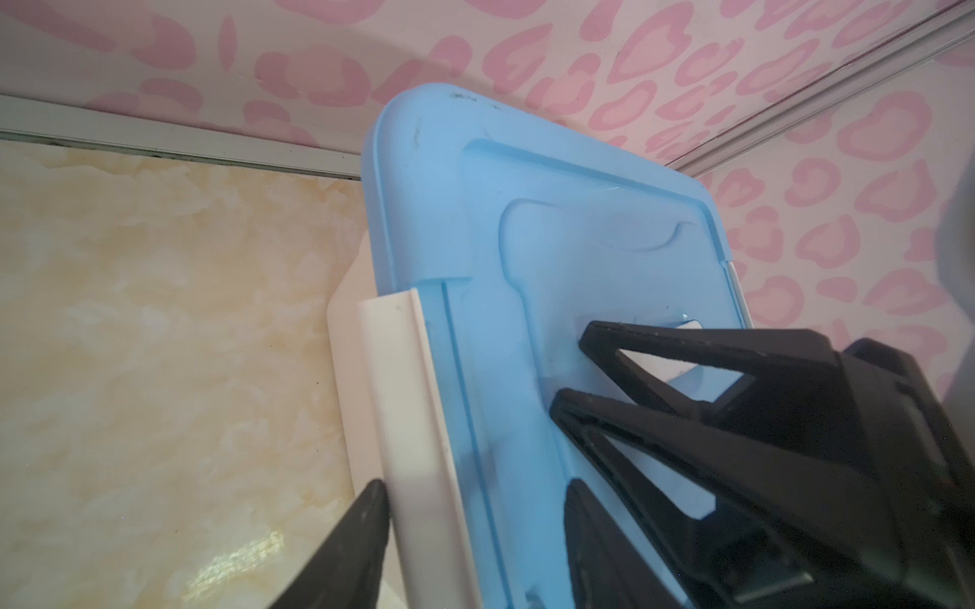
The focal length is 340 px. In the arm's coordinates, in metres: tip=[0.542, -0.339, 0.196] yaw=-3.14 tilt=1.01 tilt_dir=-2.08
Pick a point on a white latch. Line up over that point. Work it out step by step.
White latch: at (406, 396)
Spot straight below the gripper: (462, 499)
Offset right in the picture ≈ -0.020 m
Offset up in the picture ≈ 0.025 m
Picture right, in the arm's axes = (cos(yaw), sin(yaw)) = (cos(-3.14), sin(-3.14)) = (-1.000, -0.002)
Picture up, in the arm's axes = (-sin(yaw), cos(yaw)) = (0.002, -1.000)
Move = offset right × picture right + offset up × picture up = -0.020 × (-1.000, -0.002) + 0.025 × (0.002, -1.000) = (0.020, -0.025) m
New position = tip + move = (0.542, -0.339) + (0.020, -0.025) = (0.562, -0.364) m
Length of the move = √(0.020² + (-0.025)²) = 0.032 m
Lined up before the move (within 0.02 m)? 0.032 ≥ 0.02, so no
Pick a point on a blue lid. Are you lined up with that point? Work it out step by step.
Blue lid: at (475, 210)
Spot straight below the gripper: (462, 499)
Offset right in the picture ≈ 0.001 m
Offset up in the picture ≈ 0.089 m
Picture right, in the arm's axes = (cos(yaw), sin(yaw)) = (cos(-3.14), sin(-3.14)) = (-1.000, -0.002)
Picture up, in the arm's axes = (-sin(yaw), cos(yaw)) = (0.002, -1.000)
Move = offset right × picture right + offset up × picture up = 0.001 × (-1.000, -0.002) + 0.089 × (0.002, -1.000) = (-0.001, -0.089) m
New position = tip + move = (0.542, -0.339) + (-0.001, -0.089) = (0.541, -0.428) m
Length of the move = √((-0.001)² + (-0.089)²) = 0.089 m
Lined up (within 0.02 m)? 0.089 ≥ 0.02, so no
